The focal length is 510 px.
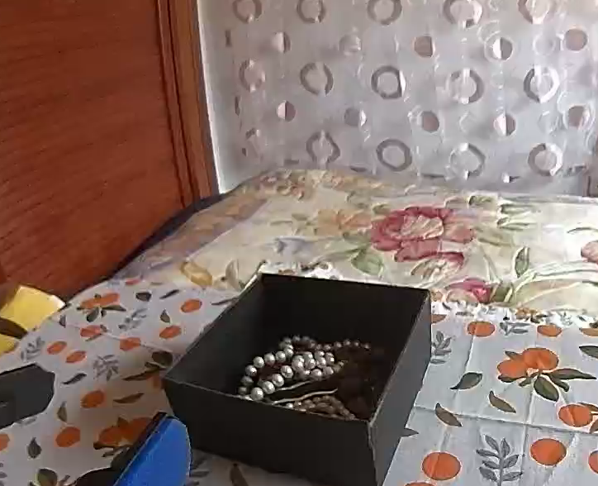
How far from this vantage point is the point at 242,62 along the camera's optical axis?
2.292 meters

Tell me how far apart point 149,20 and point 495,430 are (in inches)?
52.48

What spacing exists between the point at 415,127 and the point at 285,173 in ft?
2.614

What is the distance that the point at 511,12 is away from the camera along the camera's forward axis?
5.757ft

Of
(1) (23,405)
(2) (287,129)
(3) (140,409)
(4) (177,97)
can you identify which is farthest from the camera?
(2) (287,129)

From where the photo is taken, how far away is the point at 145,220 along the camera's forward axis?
1333mm

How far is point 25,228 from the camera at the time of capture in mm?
961

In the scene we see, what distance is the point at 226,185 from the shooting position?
258.1 cm

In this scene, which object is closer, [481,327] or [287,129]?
[481,327]

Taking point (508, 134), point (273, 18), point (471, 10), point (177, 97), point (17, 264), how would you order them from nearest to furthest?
point (17, 264)
point (177, 97)
point (471, 10)
point (508, 134)
point (273, 18)

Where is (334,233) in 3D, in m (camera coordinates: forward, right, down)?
(1.259, 0.086, -0.023)

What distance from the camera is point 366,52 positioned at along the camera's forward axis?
6.755ft

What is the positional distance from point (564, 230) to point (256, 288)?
987 millimetres

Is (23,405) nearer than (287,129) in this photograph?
Yes

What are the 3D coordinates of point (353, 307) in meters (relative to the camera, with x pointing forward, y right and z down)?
(0.346, 0.037, 0.044)

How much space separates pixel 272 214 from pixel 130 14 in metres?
0.664

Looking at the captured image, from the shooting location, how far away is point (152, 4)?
1.257 m

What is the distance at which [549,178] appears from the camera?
196.0cm

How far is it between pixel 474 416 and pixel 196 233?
39.35 inches

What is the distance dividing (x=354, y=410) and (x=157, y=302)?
0.270 metres

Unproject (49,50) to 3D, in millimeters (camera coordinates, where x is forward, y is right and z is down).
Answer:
(969, -563, -420)

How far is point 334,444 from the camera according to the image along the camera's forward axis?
23.5 cm

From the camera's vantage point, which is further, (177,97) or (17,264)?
(177,97)
